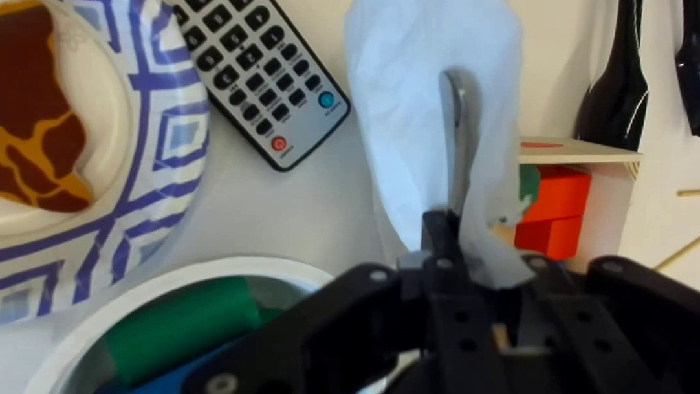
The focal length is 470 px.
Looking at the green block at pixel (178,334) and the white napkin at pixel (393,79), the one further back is the green block.
